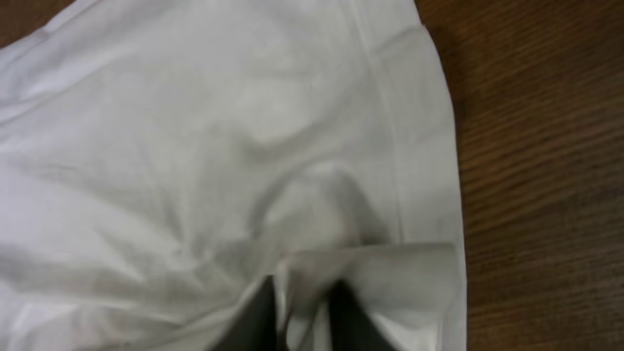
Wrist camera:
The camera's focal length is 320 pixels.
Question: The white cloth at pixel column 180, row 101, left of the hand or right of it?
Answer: left

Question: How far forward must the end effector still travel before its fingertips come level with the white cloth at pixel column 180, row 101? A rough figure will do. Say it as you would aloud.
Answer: ten centimetres

